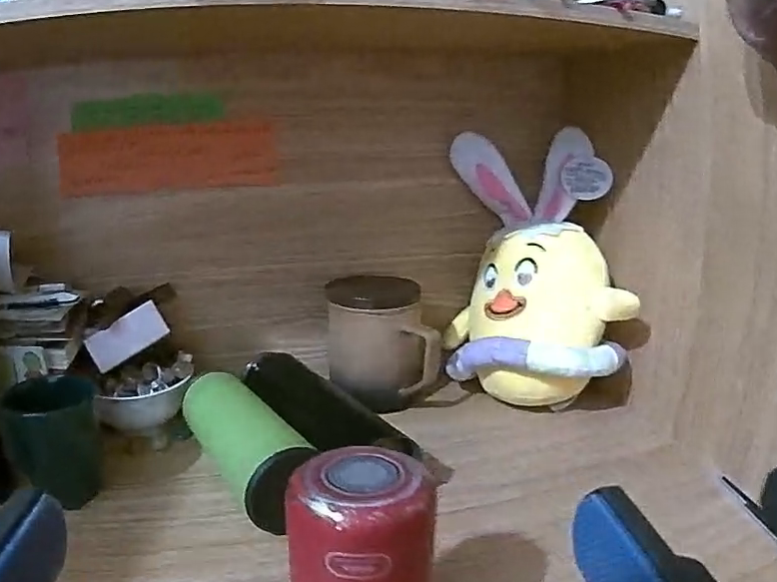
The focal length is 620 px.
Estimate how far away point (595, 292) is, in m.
0.515
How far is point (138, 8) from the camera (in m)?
0.319
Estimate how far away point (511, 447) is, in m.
0.508
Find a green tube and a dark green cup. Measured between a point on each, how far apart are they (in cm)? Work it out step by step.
Green tube: at (251, 446), depth ≈ 40.5 cm
Dark green cup: at (57, 428), depth ≈ 38.8 cm
Offset in the image plane ≈ 13.3 cm
Depth offset = 40.5 − 38.8 = 1.7 cm
Total distance = √(offset in the image plane² + depth offset²) = √(13.3² + 1.7²) = 13.4 cm
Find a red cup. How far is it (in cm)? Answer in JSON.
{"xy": [362, 509], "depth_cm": 21.6}
